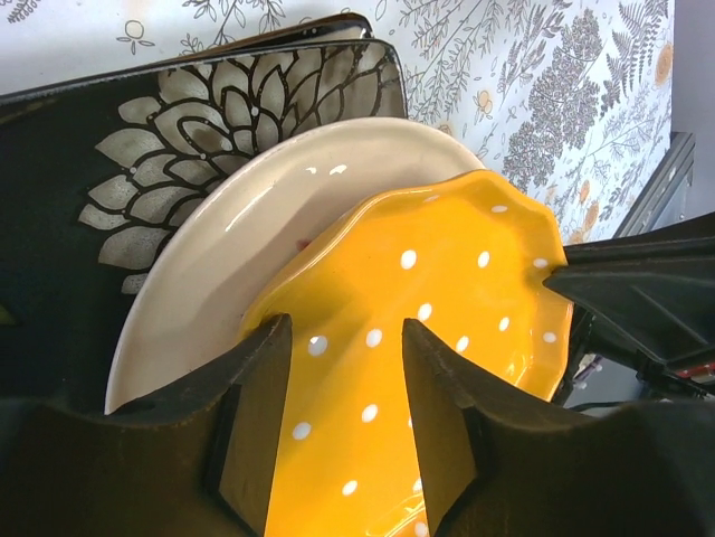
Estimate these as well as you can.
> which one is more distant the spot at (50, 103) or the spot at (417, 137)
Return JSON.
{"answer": "spot at (417, 137)"}
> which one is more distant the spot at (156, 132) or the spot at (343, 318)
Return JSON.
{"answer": "spot at (343, 318)"}
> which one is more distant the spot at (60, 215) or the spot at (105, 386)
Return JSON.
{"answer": "spot at (105, 386)"}
